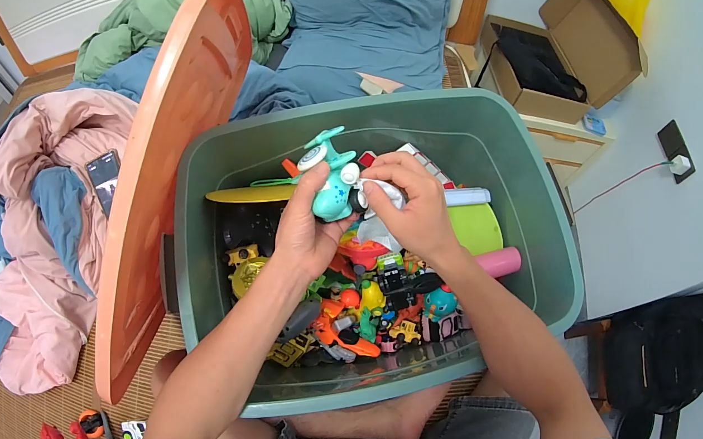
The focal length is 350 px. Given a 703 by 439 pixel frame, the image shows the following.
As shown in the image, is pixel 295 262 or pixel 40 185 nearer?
pixel 295 262

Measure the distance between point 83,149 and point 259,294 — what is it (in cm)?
50.8

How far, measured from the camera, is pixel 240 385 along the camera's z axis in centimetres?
30.2

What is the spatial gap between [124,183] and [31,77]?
1337mm

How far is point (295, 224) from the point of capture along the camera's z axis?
0.34 metres

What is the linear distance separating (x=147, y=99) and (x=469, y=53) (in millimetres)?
863

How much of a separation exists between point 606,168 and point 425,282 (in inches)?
28.66

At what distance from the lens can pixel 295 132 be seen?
0.54m

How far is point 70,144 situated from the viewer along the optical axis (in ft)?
1.64

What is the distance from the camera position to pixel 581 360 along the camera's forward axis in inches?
32.78

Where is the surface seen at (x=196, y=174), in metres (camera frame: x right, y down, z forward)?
(-0.209, -0.061, 0.431)

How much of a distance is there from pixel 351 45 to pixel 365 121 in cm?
26.1

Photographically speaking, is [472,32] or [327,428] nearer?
[327,428]

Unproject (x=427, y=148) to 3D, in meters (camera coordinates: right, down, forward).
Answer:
(0.143, -0.132, 0.623)

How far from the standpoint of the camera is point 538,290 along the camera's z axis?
0.46 metres

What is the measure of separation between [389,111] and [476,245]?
26.6 centimetres

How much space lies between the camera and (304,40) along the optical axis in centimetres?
71.1

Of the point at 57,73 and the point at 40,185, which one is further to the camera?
the point at 57,73

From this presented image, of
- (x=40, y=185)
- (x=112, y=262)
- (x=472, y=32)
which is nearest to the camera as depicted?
(x=112, y=262)

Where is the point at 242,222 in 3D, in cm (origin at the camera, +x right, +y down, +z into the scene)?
(-15.3, 0.4, 46.6)

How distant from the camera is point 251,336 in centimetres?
31.4

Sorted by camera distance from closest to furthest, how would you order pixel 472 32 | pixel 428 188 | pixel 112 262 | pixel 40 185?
pixel 112 262, pixel 428 188, pixel 40 185, pixel 472 32

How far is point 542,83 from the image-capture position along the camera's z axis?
0.72m
